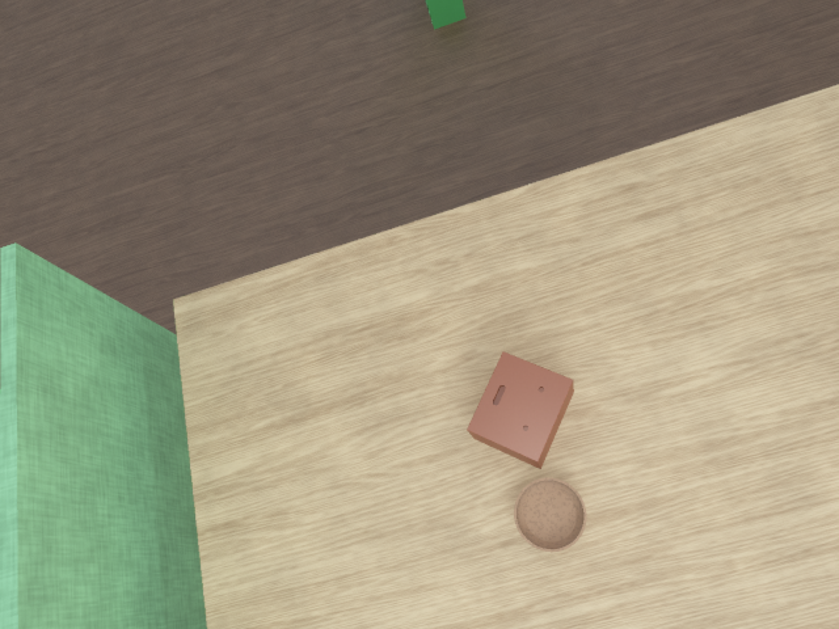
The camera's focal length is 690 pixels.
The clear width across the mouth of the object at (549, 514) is 0.075 m.
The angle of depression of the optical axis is 67 deg.
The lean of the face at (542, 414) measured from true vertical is 90 deg.
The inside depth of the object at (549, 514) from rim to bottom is 0.017 m.
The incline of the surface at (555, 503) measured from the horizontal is 0 deg.
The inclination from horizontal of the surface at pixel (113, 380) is 90 deg.
